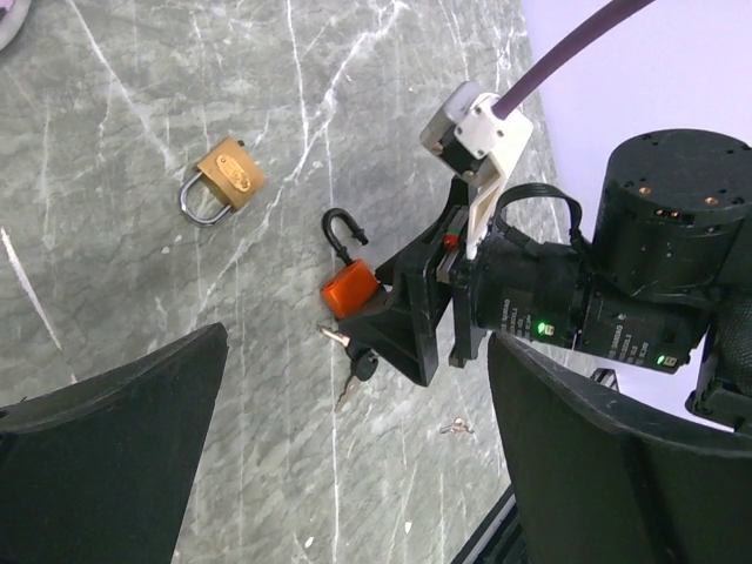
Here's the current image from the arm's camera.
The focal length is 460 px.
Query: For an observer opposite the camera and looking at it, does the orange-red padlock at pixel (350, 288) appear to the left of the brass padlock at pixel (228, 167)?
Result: yes
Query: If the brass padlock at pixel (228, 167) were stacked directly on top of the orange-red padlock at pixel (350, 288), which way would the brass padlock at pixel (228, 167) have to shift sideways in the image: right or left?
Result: right
